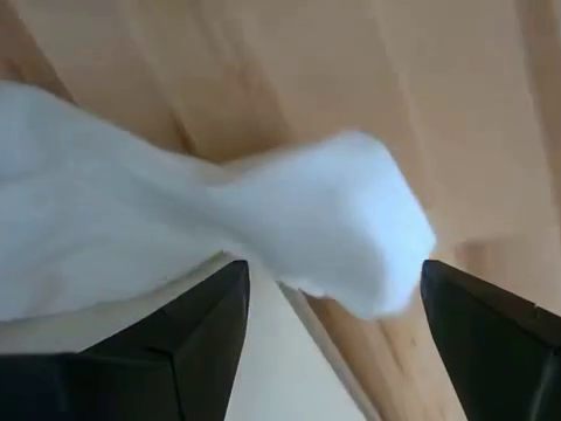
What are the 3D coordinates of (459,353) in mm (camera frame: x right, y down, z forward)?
(40, 32, 83)

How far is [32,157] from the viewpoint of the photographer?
165mm

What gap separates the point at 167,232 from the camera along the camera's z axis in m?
0.168

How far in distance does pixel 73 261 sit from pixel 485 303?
17.2 cm

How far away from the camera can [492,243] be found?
0.154 m

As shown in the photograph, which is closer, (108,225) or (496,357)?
(496,357)

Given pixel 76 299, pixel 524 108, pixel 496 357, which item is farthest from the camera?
pixel 76 299

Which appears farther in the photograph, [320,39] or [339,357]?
[339,357]

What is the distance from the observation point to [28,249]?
17.9cm

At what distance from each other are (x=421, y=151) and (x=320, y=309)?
0.308 ft

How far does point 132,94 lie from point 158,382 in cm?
14.0

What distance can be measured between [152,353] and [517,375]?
0.203 feet

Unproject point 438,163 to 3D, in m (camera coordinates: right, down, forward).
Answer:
(0.062, -0.018, 0.144)

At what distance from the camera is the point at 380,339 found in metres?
0.194

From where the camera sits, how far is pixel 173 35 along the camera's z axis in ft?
0.484

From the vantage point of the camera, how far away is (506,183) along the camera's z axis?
0.465 feet

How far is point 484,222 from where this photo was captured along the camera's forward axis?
0.151 meters

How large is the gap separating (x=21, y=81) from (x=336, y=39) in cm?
13.7

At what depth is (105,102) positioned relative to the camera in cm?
16.6

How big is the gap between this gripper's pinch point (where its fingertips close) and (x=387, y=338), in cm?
10.5

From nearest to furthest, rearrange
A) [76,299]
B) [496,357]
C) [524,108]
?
[496,357] < [524,108] < [76,299]

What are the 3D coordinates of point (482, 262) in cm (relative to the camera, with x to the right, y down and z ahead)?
(8.7, 2.3, 16.0)

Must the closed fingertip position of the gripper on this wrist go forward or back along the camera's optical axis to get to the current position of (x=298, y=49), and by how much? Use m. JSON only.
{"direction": "forward", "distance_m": 0.030}

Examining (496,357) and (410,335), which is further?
(410,335)

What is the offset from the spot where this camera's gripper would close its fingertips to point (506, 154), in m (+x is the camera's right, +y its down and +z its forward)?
(0.068, -0.040, 0.029)

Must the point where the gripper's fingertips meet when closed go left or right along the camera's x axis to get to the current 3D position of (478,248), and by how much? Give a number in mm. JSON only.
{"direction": "right", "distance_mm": 68}

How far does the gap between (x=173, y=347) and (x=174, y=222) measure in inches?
4.30
